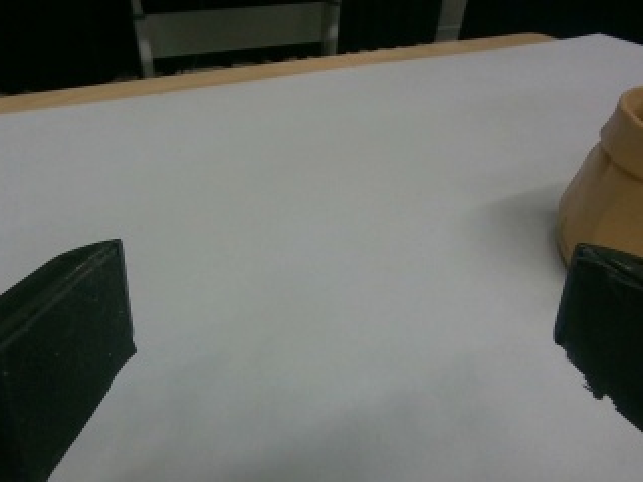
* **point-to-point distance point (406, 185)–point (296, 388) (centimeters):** 16.3
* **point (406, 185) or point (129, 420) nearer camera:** point (129, 420)
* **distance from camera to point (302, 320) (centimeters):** 19.3
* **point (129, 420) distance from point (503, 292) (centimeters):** 17.3
